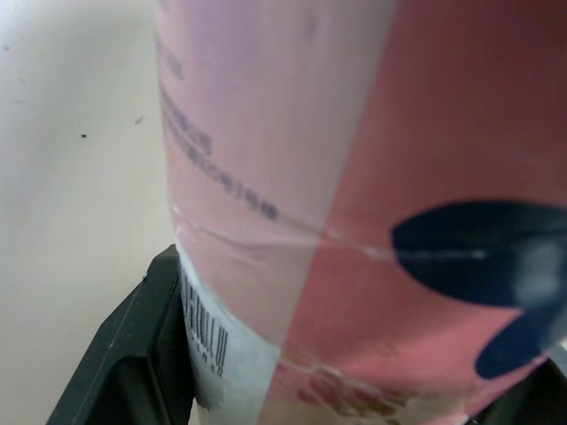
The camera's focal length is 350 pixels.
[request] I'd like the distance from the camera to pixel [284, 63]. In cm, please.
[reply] Pixel [284, 63] sits about 5.7 cm away.
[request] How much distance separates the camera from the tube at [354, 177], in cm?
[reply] Estimated at 5.7 cm.
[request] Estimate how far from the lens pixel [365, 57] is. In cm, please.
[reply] It's roughly 5.5 cm from the lens.
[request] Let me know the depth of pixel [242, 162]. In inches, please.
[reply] Somewhere near 2.4 in.
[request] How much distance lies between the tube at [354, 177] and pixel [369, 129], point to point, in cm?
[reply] roughly 0.8 cm
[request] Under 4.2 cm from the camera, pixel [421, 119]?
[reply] No.
